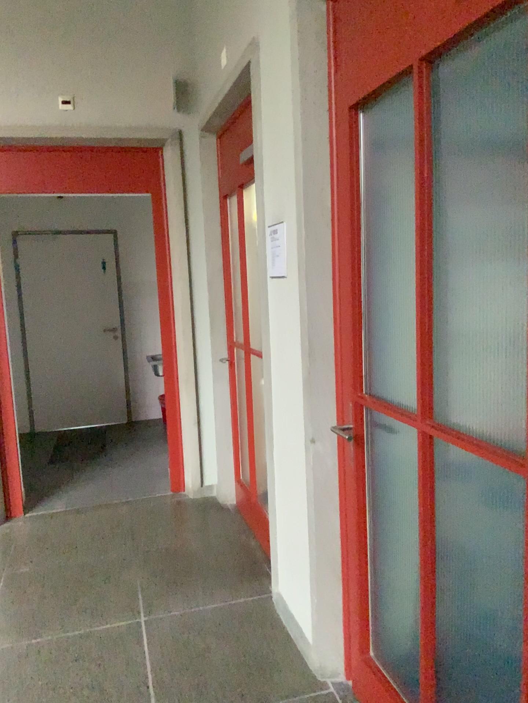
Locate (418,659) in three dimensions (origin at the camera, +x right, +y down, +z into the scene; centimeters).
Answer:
(43, 88, 162)

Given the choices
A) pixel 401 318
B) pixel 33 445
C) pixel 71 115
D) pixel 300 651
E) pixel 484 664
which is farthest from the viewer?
pixel 33 445

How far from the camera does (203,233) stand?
3.84 metres

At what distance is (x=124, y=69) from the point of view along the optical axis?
3.66 m

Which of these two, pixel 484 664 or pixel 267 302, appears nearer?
pixel 484 664

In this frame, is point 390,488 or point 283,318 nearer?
point 390,488

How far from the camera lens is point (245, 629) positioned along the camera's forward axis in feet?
8.12

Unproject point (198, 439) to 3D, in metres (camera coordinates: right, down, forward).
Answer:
(-0.45, 0.67, 4.06)

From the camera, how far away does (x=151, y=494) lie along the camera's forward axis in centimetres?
406

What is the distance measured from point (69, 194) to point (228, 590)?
2.60m

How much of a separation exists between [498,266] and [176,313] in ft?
9.73

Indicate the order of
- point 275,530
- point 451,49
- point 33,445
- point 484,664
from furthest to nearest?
1. point 33,445
2. point 275,530
3. point 451,49
4. point 484,664

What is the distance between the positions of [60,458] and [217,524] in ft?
5.98

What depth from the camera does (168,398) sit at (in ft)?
13.3

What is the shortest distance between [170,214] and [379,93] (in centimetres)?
245

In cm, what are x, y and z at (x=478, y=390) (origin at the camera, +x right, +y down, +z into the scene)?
(48, 10, 130)

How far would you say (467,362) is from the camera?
1.34m

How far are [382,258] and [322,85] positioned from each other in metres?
0.60

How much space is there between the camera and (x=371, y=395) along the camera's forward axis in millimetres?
2086

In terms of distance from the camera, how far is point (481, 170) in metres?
1.24

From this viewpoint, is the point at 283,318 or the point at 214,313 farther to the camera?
the point at 214,313

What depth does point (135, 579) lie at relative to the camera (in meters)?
2.90

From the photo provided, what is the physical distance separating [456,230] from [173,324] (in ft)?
9.36
